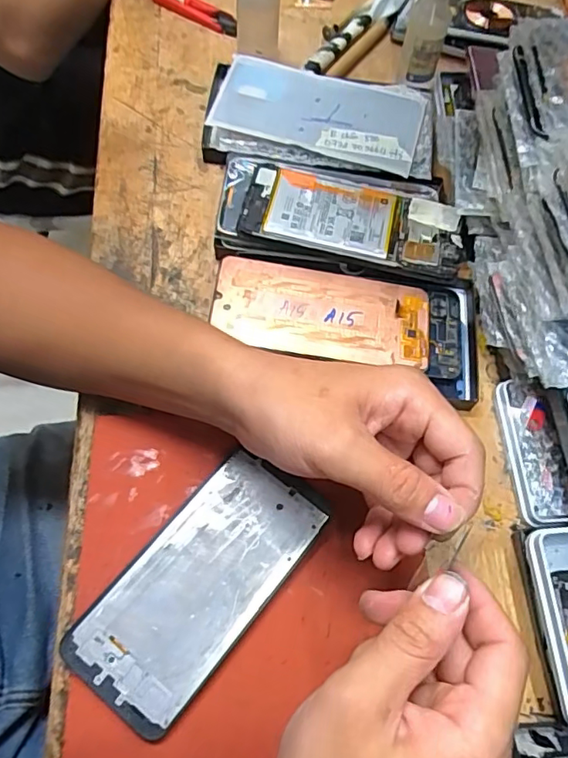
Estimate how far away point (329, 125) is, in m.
0.439
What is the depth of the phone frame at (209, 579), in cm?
30.9
